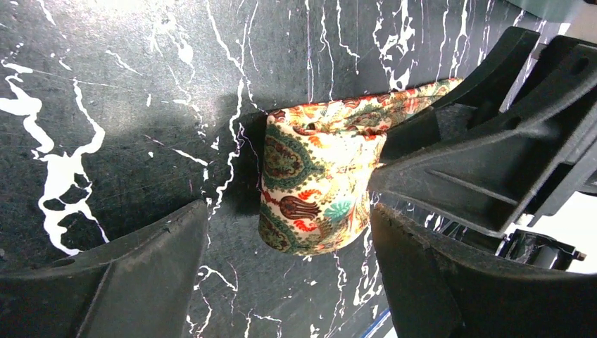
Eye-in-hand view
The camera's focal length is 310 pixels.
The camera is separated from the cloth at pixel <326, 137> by 0.132 metres.
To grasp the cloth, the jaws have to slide right.
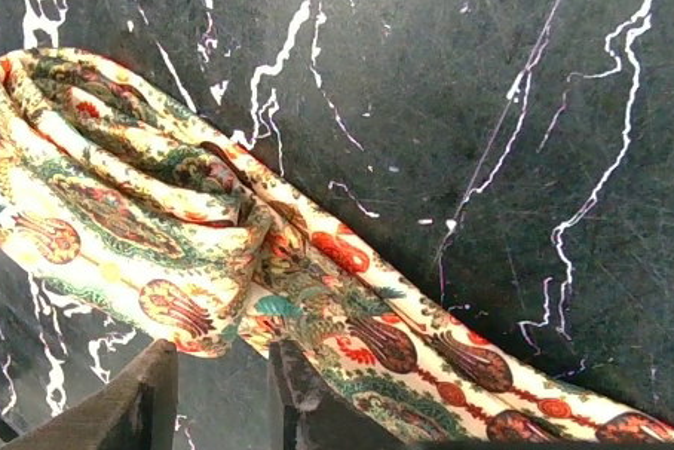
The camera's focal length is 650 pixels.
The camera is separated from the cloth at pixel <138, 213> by 0.135 metres.
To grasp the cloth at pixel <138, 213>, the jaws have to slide left.
